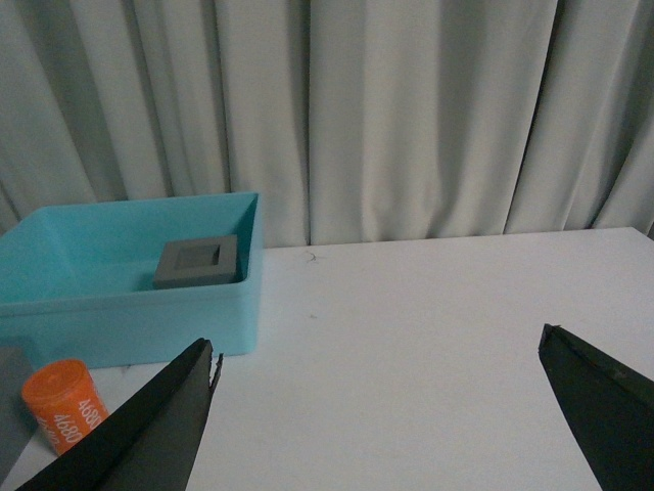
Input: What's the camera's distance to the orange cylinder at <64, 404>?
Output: About 0.319 metres.
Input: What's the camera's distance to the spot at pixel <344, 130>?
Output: About 0.552 metres.
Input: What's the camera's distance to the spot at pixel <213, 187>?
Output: About 0.588 metres.
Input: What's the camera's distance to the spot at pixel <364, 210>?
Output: About 0.628 metres.
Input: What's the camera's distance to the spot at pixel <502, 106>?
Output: About 0.541 metres.
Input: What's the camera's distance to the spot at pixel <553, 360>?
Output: About 0.096 metres.
